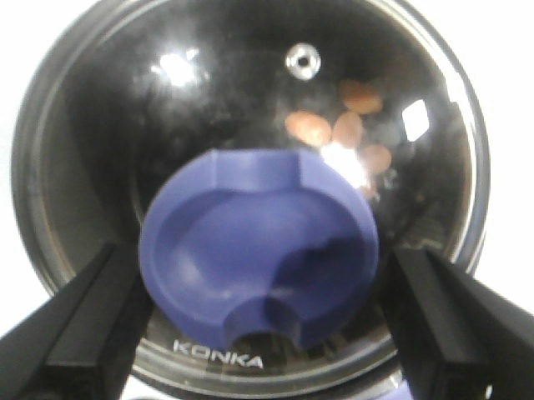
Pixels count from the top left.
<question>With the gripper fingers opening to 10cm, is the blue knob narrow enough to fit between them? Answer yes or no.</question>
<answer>yes</answer>
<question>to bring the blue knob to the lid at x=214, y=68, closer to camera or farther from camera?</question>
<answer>farther</answer>
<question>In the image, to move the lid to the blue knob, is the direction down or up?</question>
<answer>down</answer>
